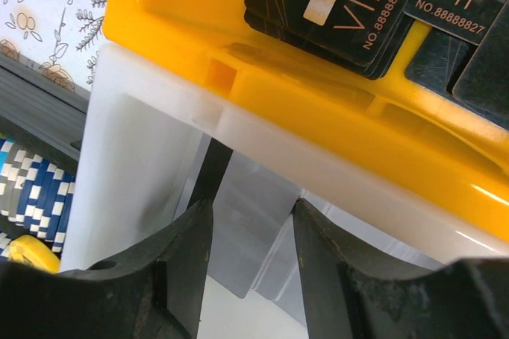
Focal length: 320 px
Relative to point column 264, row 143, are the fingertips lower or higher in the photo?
lower

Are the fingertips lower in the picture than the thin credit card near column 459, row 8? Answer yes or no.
yes

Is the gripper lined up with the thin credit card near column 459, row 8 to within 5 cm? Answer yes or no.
no

